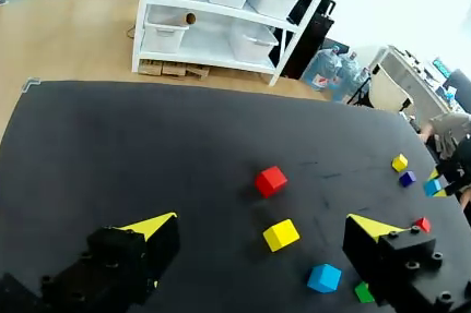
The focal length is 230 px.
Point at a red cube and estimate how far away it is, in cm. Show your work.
Pixel: (270, 180)
Edges: (258, 189), (281, 173)
Size in pixels = sqrt((281 - 258)^2 + (189 - 173)^2) = 28 px
Actual size: about 4.1 cm
Distance from the camera = focal length * actual size / size in pixels = 230 * 4.1 / 28 = 33.7 cm
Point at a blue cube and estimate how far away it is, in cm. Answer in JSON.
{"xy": [324, 278], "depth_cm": 24.2}
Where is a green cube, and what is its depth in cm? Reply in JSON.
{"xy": [363, 292], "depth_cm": 25.5}
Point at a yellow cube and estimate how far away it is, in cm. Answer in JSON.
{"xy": [280, 235], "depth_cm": 26.6}
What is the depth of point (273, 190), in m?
0.317
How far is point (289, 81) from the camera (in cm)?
211.7
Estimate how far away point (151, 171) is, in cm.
28.3
